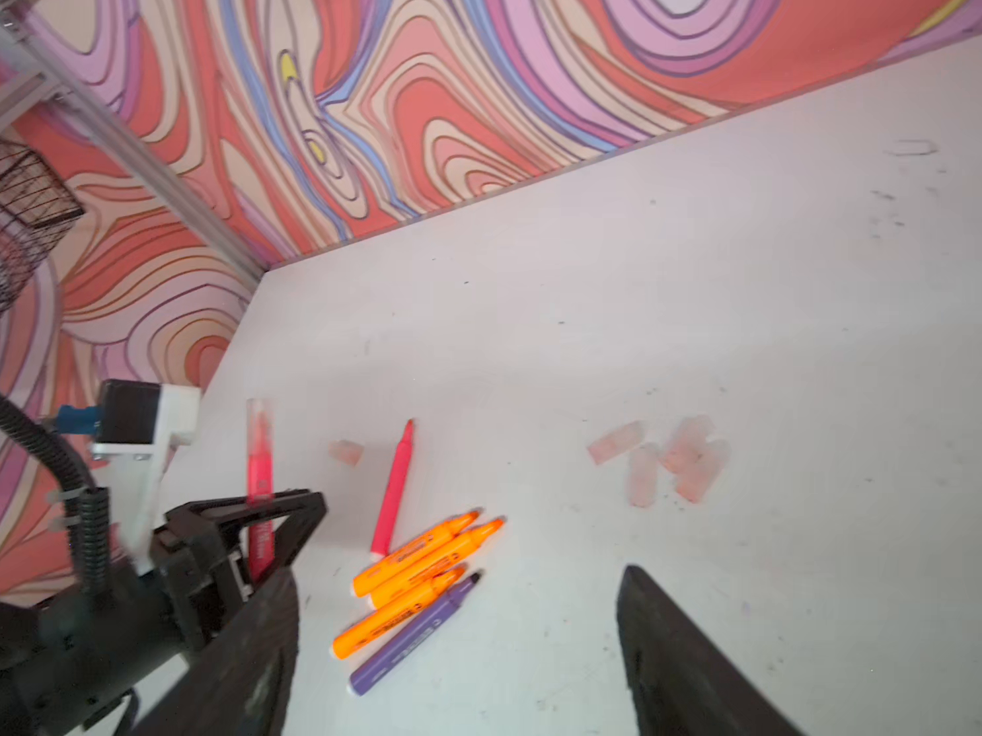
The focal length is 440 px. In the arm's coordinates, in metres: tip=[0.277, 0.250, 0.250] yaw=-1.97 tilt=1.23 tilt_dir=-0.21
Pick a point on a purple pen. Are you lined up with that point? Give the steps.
Purple pen: pixel (438, 613)
Going straight down, the gripper lands at: (641, 688)
Offset right in the picture ≈ -0.127 m
Offset up in the picture ≈ 0.047 m
Picture right, in the arm's axes = (cos(yaw), sin(yaw)) = (cos(-1.97), sin(-1.97)) = (-0.389, -0.921)
Picture up, in the arm's axes = (-sin(yaw), cos(yaw)) = (0.921, -0.389)
Move = offset right × picture right + offset up × picture up = -0.127 × (-0.389, -0.921) + 0.047 × (0.921, -0.389) = (0.093, 0.099) m
New position = tip + move = (0.277, 0.250) + (0.093, 0.099) = (0.370, 0.349) m
Distance to move = √(0.093² + 0.099²) = 0.136 m
Lined up (within 0.02 m)? 0.136 ≥ 0.02, so no
